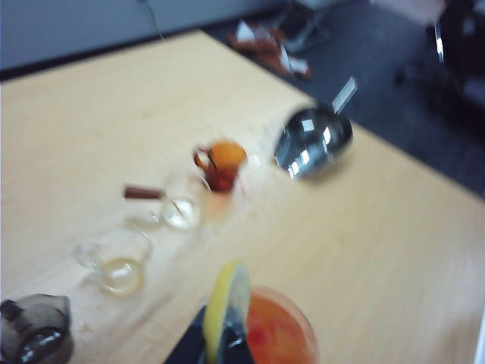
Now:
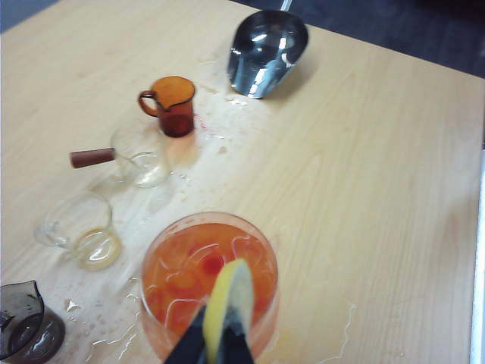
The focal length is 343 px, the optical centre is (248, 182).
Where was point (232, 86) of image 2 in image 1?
[275, 161]
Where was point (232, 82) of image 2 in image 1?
[276, 157]
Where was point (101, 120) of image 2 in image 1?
[154, 160]
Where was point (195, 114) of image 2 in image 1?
[238, 176]
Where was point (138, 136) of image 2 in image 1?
[184, 183]
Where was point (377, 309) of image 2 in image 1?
out of view
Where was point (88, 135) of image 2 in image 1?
[139, 170]
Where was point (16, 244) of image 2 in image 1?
[50, 253]
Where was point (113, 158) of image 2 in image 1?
[159, 197]
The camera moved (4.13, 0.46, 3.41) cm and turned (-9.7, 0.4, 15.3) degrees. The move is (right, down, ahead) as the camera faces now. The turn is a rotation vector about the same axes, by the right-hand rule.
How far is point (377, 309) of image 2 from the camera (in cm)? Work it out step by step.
In image 1: out of view, so can't triangulate
Depth by eye ≈ 35.9 cm
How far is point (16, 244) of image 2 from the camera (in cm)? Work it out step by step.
In image 1: (50, 253)
Lens distortion: small
With the camera's turn undone = (50, 253) rotated by (9.7, -0.4, -15.3) degrees = (71, 243)
Disparity in x = 71 - 16 = 55 px
Pixels from centre = 71 - 248 = -177 px
Depth = (focal length * move right - pixels from centre * move ahead) / disparity = (343 * 4.13 - (-177) * 3.41) / 55 = (1416.59 - (-603.57)) / 55 = 2020.16 / 55 = 36.7 cm
